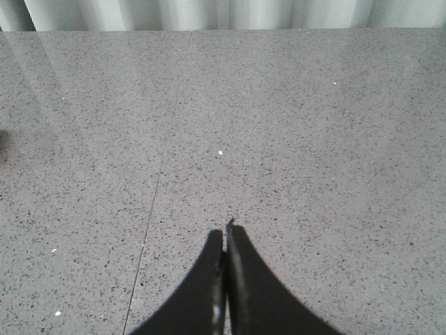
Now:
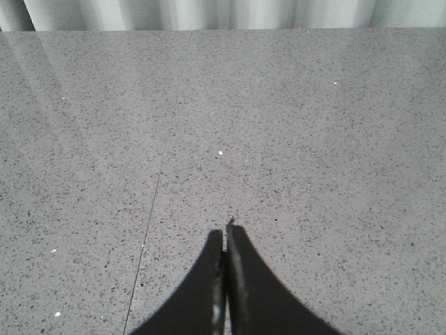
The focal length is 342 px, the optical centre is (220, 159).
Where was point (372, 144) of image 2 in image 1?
[371, 143]
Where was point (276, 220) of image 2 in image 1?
[275, 220]
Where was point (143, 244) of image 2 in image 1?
[143, 244]
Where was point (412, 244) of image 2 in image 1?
[411, 244]
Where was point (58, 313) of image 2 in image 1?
[59, 312]
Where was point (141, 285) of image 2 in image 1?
[141, 284]
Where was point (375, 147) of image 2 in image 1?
[375, 147]
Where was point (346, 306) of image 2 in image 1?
[345, 305]
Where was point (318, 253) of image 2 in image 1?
[318, 253]
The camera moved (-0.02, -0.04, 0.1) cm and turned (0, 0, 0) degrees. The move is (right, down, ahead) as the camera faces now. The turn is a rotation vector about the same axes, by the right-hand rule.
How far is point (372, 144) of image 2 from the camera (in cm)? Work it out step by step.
In image 1: (371, 143)
Lens distortion: small
With the camera's turn undone = (371, 143) rotated by (0, 0, 0) degrees = (371, 143)
Disparity in x = 371 - 372 = -1 px, too small to triangulate
Estimated depth ≈ 38.9 cm
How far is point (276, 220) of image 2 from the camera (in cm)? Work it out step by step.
In image 1: (275, 220)
Lens distortion: small
With the camera's turn undone = (275, 220) rotated by (0, 0, 0) degrees = (275, 220)
Disparity in x = 275 - 276 = -1 px, too small to triangulate
Estimated depth ≈ 32.0 cm
